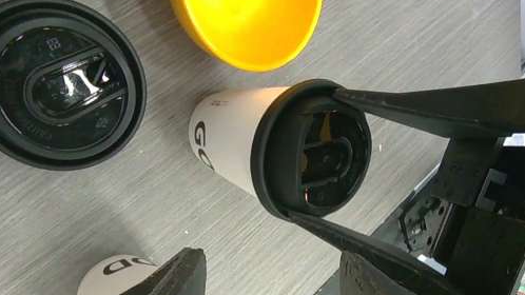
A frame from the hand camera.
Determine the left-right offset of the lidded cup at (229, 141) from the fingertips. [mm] 28 to the left
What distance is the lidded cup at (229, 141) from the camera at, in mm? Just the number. 259
